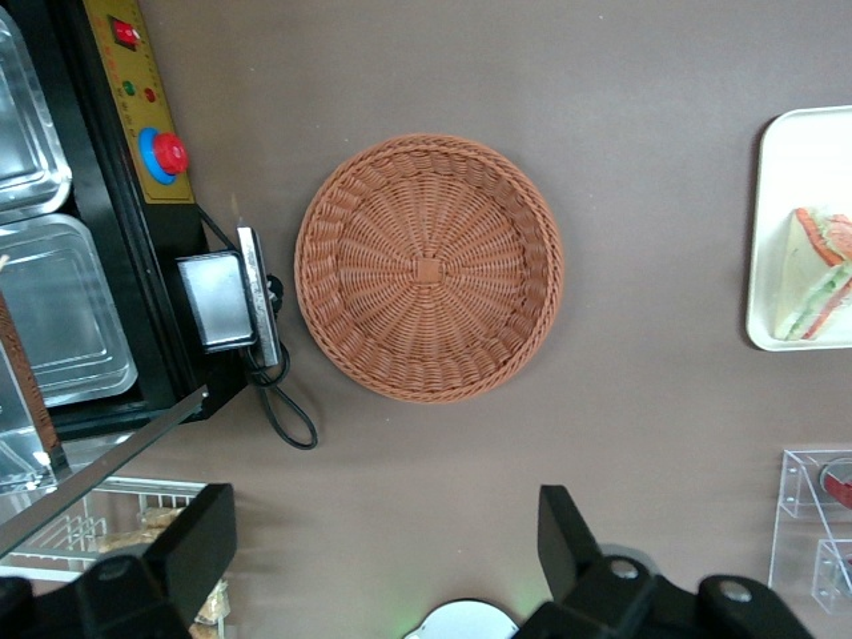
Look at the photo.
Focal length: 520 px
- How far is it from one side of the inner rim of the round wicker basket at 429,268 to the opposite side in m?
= 0.272
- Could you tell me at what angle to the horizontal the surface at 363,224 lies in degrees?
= 3
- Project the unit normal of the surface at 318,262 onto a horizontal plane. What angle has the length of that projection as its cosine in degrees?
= 30
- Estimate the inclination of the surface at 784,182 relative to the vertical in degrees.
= 89
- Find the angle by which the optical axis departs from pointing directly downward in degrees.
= 14
